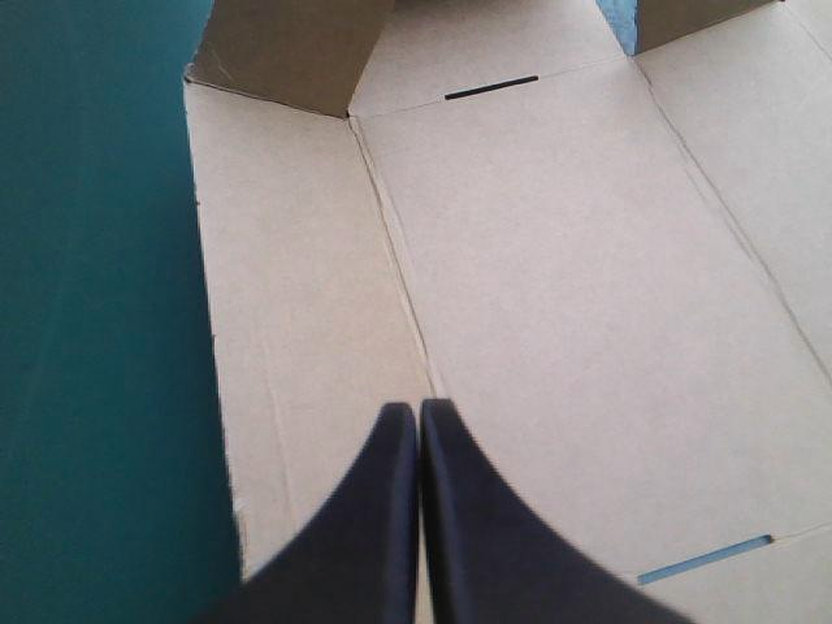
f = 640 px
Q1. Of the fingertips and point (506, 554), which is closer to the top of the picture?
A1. The fingertips are nearer the top of the picture than point (506, 554).

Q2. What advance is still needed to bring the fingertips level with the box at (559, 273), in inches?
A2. 8.3in ahead.

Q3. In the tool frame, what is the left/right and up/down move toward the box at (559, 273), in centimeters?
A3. Go 7.8cm right and 4.3cm down.

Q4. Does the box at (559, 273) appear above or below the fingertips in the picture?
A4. In the picture, the box at (559, 273) is above the fingertips.

